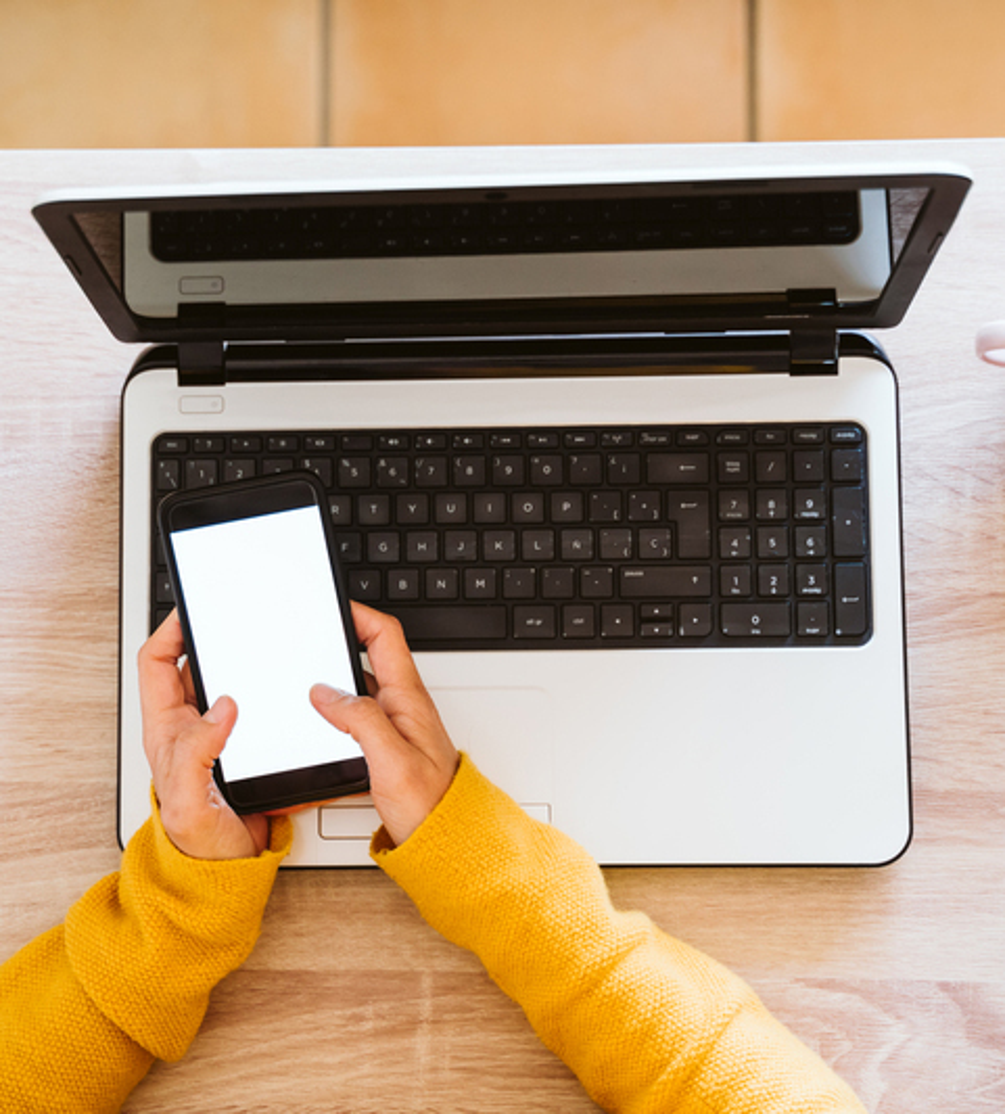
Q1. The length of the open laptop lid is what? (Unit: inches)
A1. about 15.6 in

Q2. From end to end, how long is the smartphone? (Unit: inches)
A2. about 5.8 in

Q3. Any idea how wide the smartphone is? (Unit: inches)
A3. about 2.9 in

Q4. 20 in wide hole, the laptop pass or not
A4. yes

